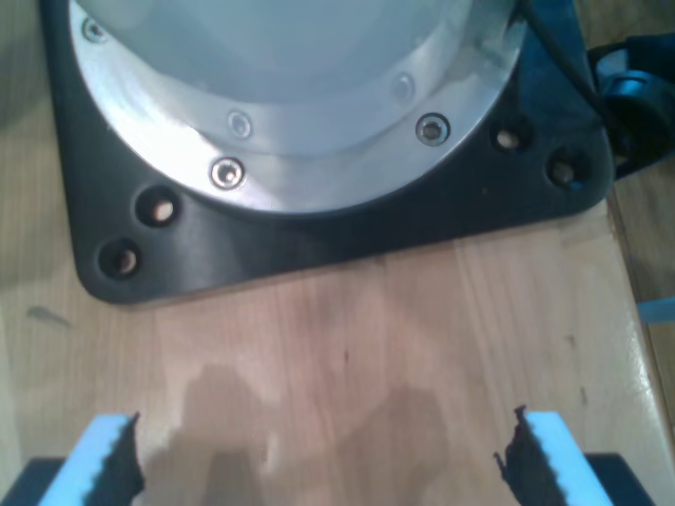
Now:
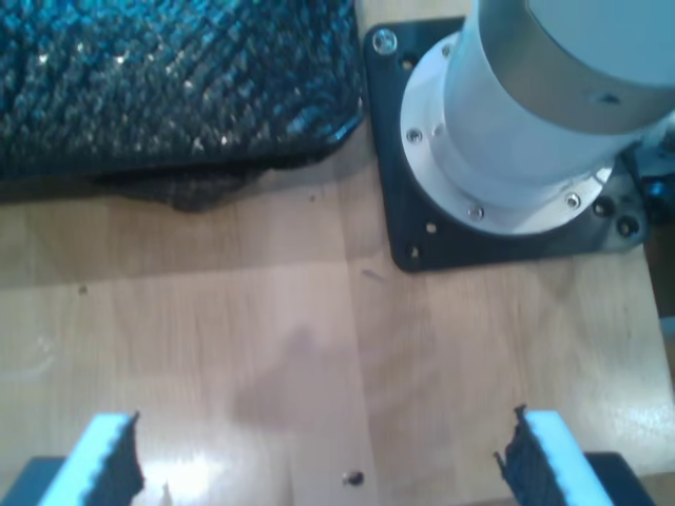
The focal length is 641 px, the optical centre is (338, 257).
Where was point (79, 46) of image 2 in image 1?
out of view
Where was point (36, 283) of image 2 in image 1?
out of view
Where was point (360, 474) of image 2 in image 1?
out of view
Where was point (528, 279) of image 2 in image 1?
[364, 297]
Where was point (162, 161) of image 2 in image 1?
out of view
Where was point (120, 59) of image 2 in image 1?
out of view
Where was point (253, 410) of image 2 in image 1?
out of view
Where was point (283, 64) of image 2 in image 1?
out of view
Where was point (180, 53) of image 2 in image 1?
out of view
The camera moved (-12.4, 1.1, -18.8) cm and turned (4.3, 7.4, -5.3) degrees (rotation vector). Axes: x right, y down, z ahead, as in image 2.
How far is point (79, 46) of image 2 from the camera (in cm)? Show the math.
In image 1: out of view, so can't triangulate
Depth ≈ 26.7 cm
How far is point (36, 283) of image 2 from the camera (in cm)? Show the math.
In image 1: out of view, so can't triangulate
Depth ≈ 34.4 cm
